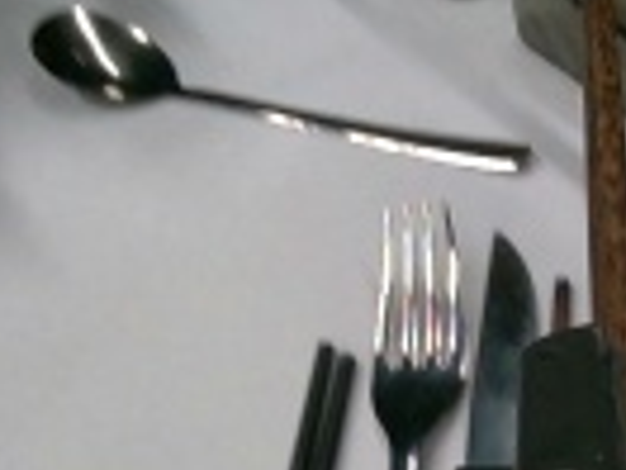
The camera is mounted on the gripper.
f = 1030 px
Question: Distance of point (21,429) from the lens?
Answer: About 28.0 centimetres.

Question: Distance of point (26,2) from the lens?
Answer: About 44.4 centimetres.

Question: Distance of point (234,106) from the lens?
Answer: About 36.0 centimetres.

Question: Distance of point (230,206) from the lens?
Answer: About 32.3 centimetres.

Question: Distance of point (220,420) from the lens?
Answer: About 26.4 centimetres.

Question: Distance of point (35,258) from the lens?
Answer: About 32.9 centimetres.

